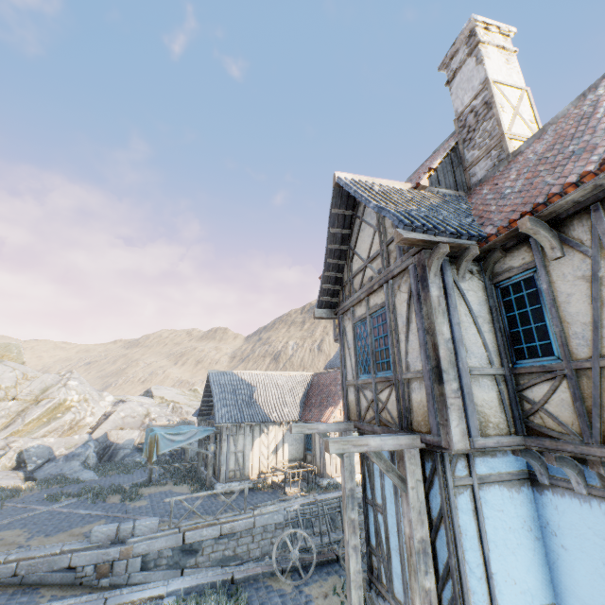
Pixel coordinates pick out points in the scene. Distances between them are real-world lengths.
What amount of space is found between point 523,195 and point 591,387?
9.42 ft

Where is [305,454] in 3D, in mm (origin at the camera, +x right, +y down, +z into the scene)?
(203, 9295, 18531)

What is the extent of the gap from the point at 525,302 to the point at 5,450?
30.3 metres

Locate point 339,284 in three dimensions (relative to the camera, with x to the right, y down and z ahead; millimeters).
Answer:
(1066, -526, 8633)

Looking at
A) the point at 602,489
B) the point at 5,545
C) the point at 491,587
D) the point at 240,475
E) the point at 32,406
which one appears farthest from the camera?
the point at 32,406

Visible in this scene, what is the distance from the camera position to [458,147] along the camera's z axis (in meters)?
9.23

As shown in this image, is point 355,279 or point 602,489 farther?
point 355,279

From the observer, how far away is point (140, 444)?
26109 millimetres

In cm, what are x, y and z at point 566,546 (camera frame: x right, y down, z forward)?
(374, 346, 428)

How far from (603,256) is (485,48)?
318 inches

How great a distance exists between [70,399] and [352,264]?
29369 mm

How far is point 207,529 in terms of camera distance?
11562 mm

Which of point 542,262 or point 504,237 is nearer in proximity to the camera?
point 542,262

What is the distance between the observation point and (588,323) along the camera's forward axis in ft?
12.0

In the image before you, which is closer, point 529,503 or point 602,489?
point 602,489

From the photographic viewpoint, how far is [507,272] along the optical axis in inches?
186

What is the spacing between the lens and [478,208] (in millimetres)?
6324

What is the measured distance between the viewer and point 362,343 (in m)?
7.03

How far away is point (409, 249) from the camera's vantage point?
17.4ft

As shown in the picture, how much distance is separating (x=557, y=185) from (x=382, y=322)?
135 inches

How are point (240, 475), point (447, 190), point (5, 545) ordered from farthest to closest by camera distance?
point (240, 475), point (5, 545), point (447, 190)

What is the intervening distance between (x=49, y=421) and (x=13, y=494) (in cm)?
912

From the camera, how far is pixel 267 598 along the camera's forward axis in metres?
7.44
